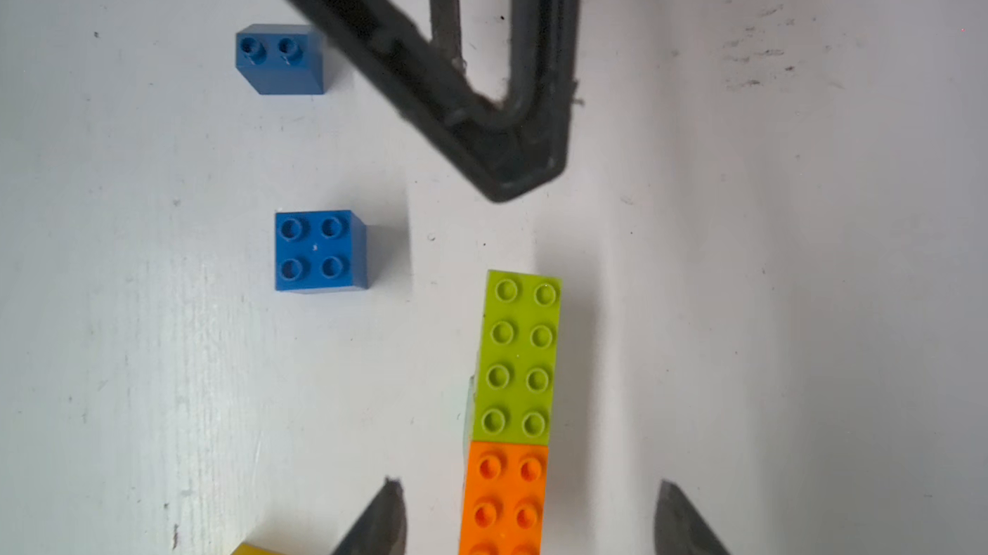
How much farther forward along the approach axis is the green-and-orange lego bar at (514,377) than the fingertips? Approximately 9.0 centimetres.
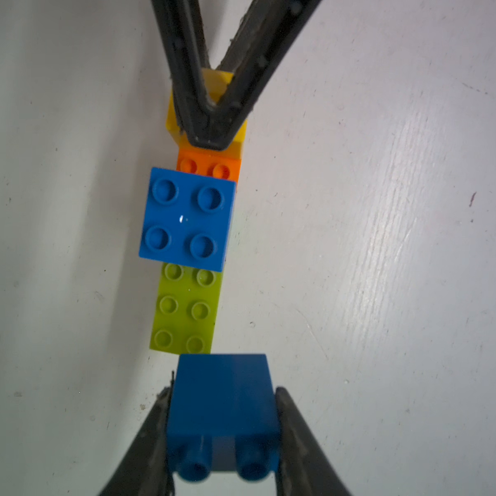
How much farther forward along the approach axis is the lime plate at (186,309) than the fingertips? Approximately 4.8 centimetres.
